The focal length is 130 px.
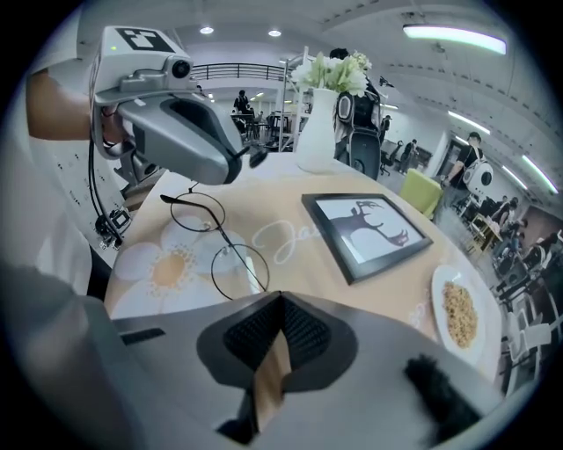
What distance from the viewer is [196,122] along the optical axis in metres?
0.089

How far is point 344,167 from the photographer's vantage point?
415mm

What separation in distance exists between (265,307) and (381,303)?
0.377 feet

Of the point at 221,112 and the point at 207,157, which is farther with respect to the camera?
the point at 221,112

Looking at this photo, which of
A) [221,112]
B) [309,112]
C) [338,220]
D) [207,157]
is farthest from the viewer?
[309,112]

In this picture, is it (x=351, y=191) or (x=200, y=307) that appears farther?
(x=351, y=191)

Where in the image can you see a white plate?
[457, 312]

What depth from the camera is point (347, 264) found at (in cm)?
12.5

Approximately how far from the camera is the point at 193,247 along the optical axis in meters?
0.136

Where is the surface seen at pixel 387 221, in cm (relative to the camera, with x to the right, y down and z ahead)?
(16.9, -0.4, 18.9)

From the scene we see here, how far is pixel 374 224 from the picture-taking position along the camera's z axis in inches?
7.09

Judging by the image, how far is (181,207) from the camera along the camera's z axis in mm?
186

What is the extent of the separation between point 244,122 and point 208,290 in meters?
4.242

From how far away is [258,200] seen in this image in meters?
0.215

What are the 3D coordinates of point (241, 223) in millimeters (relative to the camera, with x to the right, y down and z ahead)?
(-61, -1, 172)

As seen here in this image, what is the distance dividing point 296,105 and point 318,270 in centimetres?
227.2

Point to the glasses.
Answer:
[238,272]

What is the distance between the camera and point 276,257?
139 mm

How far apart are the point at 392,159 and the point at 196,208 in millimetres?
4525
